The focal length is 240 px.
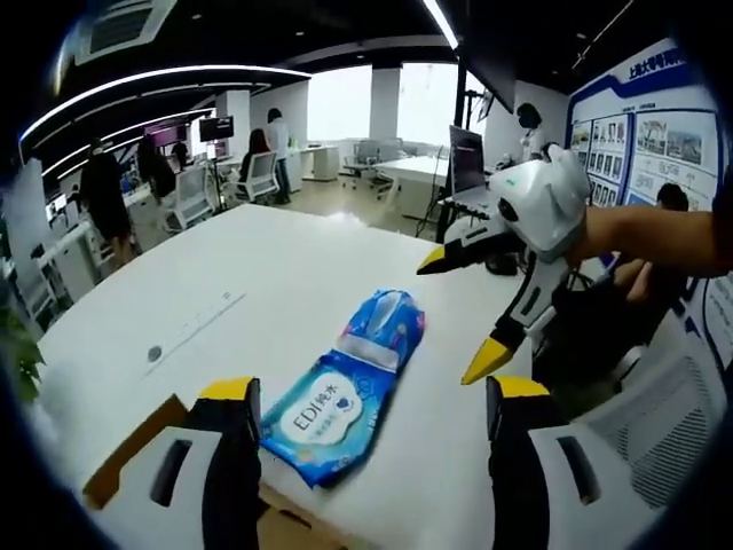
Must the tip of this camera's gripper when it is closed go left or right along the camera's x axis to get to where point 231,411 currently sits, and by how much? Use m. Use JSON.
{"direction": "left", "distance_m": 0.051}

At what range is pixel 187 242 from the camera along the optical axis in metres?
0.68

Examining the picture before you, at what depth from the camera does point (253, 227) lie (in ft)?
2.52

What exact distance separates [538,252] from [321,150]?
5.02m

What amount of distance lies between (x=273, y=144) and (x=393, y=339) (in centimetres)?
353.8

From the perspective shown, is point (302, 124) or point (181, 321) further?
point (302, 124)

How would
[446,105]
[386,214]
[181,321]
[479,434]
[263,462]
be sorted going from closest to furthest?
1. [263,462]
2. [479,434]
3. [181,321]
4. [386,214]
5. [446,105]

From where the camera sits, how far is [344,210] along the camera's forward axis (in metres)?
3.28

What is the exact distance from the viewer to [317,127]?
15.852 feet

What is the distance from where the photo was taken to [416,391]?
1.016ft

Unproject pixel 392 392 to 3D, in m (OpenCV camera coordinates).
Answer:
(0.024, 0.166, 0.308)

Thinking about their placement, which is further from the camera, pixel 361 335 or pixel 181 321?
pixel 181 321

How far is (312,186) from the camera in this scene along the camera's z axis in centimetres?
443.0

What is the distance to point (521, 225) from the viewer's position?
158 mm

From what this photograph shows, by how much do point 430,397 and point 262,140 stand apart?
299.7 centimetres

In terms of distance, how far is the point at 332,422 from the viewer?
0.768 ft

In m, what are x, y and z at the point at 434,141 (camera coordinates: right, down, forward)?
(1.158, -2.562, 4.144)

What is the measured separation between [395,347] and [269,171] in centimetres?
298.2

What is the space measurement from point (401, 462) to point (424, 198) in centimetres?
289.2

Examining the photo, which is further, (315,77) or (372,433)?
(315,77)

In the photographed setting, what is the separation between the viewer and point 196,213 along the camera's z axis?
1920 millimetres

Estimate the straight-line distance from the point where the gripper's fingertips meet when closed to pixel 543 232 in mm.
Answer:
150

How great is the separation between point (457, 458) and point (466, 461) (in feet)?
0.04

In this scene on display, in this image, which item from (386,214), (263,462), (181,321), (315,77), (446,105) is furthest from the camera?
(315,77)

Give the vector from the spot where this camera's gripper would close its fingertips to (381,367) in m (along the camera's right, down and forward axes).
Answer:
(0.011, 0.076, 0.185)

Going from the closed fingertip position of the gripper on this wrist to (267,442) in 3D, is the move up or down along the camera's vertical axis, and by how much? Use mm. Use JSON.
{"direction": "down", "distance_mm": 134}

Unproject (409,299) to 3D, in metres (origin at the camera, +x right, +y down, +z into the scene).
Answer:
(0.056, 0.044, 0.392)
